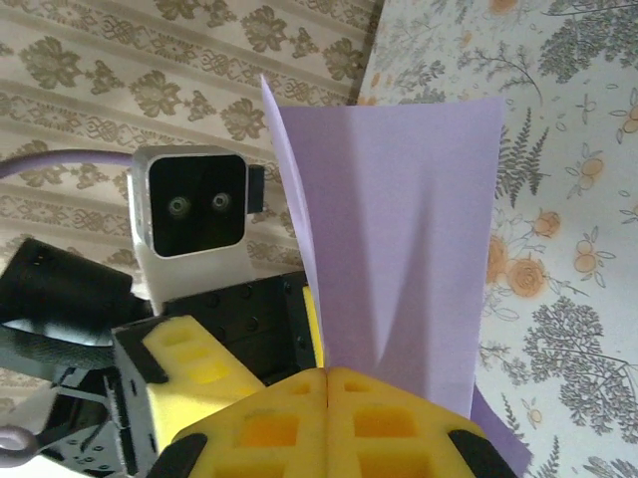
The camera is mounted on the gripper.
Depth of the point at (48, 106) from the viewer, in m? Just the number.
0.549
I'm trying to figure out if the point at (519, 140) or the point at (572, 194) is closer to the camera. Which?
point at (572, 194)
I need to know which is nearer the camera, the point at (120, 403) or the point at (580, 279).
point at (120, 403)
